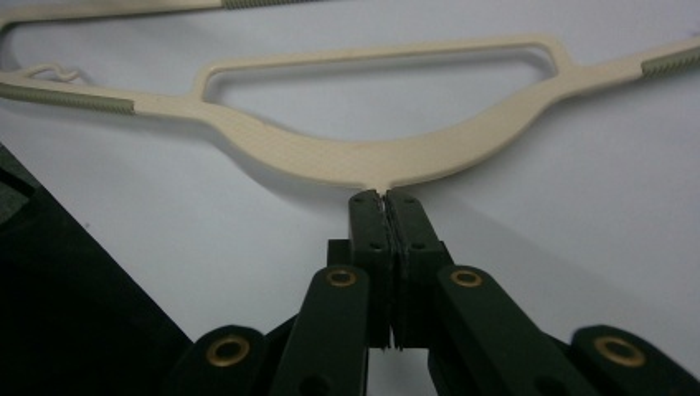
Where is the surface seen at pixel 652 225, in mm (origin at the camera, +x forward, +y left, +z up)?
(117, -100, -9)

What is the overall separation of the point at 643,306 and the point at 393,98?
0.110 meters

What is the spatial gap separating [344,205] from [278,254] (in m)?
0.031

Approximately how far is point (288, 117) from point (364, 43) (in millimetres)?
50

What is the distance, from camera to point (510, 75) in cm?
14.7

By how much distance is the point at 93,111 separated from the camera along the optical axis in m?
0.163

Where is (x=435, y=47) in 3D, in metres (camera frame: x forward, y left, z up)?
(0.155, -0.037, 0.065)

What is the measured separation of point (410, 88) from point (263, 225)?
8.1cm

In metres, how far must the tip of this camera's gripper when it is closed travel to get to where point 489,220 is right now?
0.041

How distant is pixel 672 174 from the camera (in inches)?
4.84

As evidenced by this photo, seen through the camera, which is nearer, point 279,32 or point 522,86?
point 522,86

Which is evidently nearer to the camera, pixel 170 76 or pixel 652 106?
pixel 652 106

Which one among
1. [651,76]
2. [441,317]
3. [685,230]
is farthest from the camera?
[651,76]

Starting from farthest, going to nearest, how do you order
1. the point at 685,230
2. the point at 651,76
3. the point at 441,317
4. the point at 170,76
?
1. the point at 170,76
2. the point at 651,76
3. the point at 685,230
4. the point at 441,317

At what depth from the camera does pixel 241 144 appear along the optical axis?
12.7cm

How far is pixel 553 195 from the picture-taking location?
0.125m

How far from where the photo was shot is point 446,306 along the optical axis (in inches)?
2.53

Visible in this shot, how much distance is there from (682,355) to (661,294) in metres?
0.018

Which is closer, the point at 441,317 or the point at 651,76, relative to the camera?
the point at 441,317

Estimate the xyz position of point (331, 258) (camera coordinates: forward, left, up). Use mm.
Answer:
(83, 4, -14)

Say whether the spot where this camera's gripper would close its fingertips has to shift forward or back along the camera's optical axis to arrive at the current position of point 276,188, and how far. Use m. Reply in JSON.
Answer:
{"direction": "forward", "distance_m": 0.023}

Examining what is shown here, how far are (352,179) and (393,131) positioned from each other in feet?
0.134

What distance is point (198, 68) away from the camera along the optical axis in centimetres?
16.6

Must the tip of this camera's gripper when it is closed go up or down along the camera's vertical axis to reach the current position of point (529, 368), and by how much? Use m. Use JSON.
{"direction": "down", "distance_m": 0.016}

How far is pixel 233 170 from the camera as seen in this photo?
142 millimetres

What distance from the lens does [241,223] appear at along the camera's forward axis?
0.133 meters

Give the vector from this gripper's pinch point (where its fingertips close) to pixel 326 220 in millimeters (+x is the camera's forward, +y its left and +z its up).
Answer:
(9, 17, -1)
